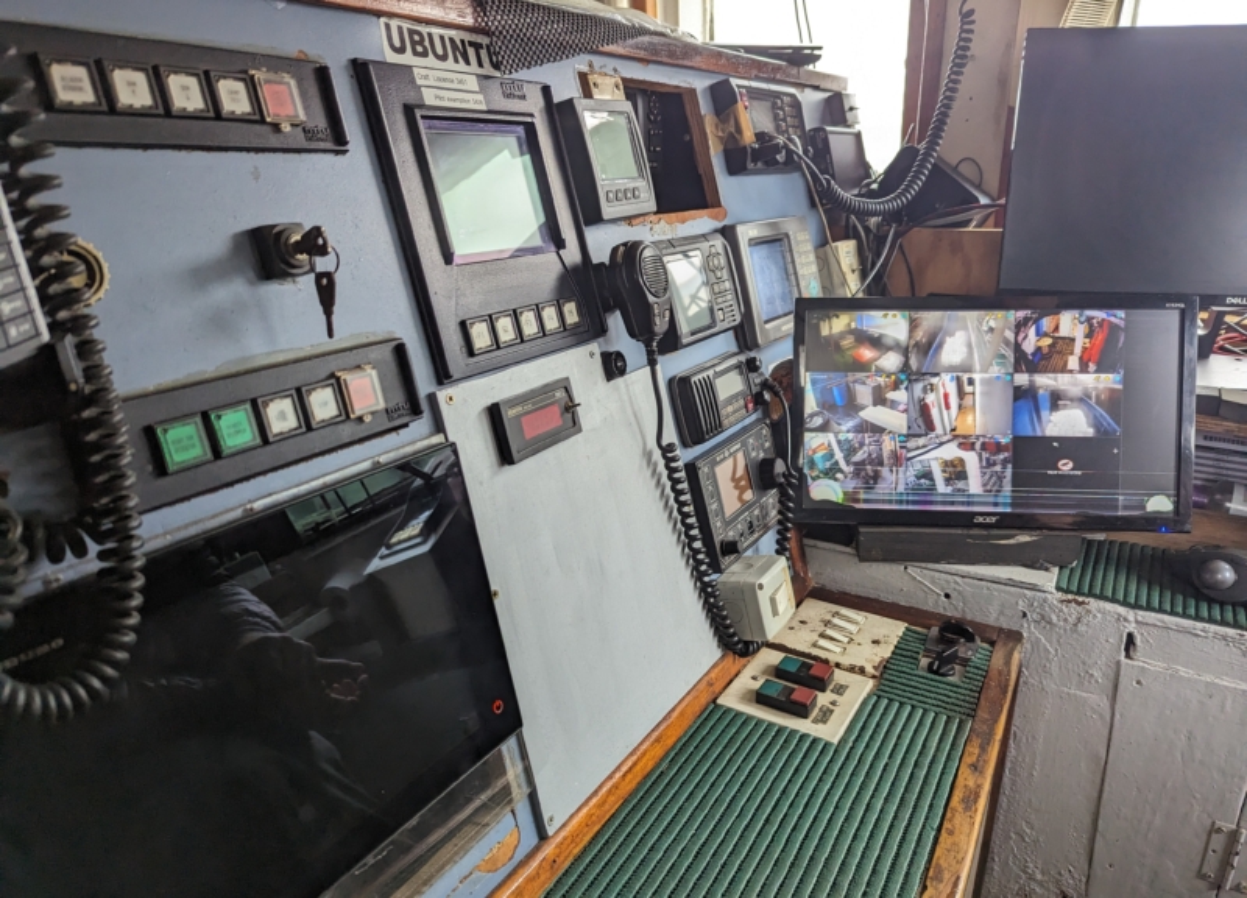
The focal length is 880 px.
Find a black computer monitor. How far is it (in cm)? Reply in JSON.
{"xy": [998, 410], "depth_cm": 95.1}
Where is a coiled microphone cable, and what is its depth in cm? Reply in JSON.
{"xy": [691, 524], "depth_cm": 87.3}
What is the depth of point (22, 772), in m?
0.46
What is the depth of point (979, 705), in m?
0.85
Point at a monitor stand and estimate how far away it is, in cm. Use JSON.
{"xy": [968, 546], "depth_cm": 99.6}
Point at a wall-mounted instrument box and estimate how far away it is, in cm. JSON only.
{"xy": [483, 219], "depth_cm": 69.1}
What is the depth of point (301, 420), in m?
0.56
